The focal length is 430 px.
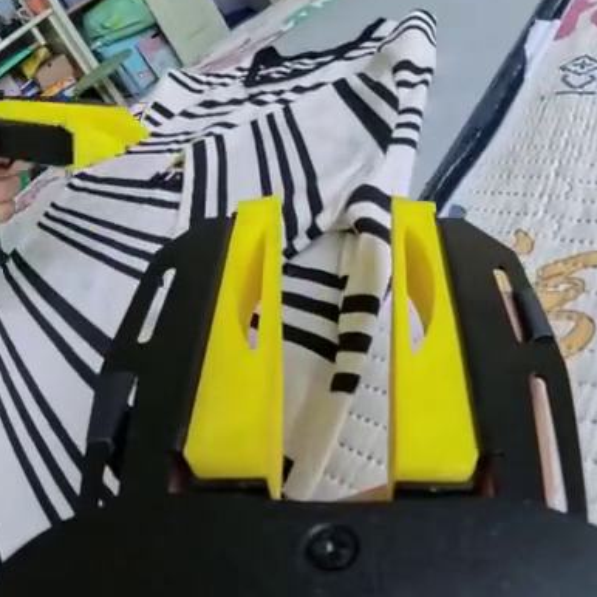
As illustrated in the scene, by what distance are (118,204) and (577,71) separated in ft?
1.90

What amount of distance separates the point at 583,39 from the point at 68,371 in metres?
0.62

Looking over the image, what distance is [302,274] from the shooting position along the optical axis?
0.30 metres

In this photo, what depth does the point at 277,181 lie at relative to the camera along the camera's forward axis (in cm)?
39.7

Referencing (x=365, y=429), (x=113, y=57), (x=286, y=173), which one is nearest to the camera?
(x=365, y=429)

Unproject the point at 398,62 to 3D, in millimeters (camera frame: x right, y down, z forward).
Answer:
(104, -245, 401)

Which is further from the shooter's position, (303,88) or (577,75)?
(303,88)

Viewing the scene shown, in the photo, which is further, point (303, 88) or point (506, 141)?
point (303, 88)

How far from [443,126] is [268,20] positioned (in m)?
1.06

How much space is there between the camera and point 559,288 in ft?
0.74

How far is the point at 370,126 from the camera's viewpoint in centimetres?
38.3

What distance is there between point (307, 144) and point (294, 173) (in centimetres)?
4.8

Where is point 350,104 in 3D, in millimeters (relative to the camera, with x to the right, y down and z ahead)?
(55, -206, 430)

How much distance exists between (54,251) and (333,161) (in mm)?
438

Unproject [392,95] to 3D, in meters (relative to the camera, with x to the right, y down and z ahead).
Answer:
(0.093, -0.201, 0.394)

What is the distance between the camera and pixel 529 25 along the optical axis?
0.40m

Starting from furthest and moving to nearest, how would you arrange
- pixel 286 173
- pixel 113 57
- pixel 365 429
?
pixel 113 57
pixel 286 173
pixel 365 429

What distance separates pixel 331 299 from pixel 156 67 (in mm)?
3492

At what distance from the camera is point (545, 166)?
10.96 inches

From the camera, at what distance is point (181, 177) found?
512 millimetres

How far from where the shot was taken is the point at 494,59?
38.5 cm

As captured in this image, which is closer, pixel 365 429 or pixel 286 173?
pixel 365 429

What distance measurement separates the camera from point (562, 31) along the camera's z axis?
0.38 metres
